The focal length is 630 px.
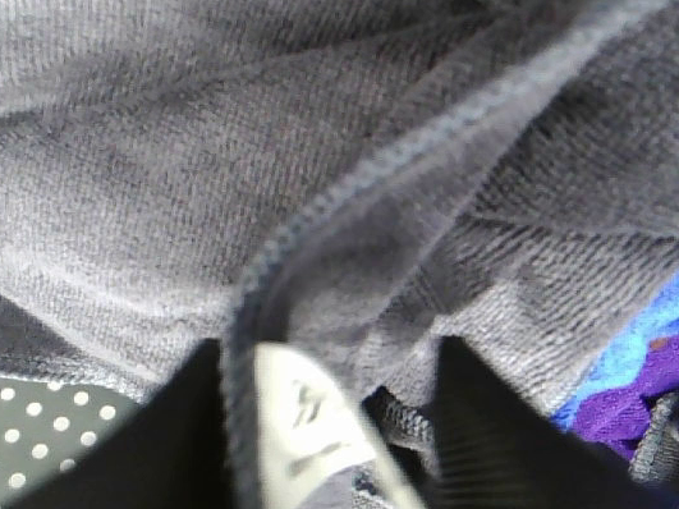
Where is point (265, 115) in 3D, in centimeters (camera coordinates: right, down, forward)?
(-1.3, -2.4, 10.9)

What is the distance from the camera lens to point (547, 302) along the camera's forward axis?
0.406 ft

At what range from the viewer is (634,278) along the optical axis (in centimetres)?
11.2

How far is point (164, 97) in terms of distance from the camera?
0.381 ft

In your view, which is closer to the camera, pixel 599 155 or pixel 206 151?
pixel 599 155

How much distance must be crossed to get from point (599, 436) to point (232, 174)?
6.51 inches

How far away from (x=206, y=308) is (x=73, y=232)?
3.2 cm

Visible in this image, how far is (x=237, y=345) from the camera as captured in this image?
0.085 m

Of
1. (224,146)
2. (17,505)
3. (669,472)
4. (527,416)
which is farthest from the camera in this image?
(669,472)

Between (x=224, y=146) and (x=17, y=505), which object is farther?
(x=224, y=146)

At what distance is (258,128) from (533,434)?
6.6 cm

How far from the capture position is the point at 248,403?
0.281 feet

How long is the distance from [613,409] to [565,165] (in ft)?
0.462

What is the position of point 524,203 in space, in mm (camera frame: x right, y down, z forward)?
(29, -8, 100)

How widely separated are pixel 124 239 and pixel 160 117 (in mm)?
28

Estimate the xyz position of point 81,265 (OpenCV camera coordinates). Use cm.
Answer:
(-5.5, 0.2, 13.5)

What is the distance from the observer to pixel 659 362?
0.197 metres

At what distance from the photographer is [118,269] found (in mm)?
132

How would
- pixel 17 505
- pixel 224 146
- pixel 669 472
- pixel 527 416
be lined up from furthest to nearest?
pixel 669 472 → pixel 224 146 → pixel 527 416 → pixel 17 505

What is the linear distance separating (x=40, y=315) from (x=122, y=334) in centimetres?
2.8

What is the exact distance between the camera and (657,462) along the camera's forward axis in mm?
207

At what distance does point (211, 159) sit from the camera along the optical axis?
0.381 feet
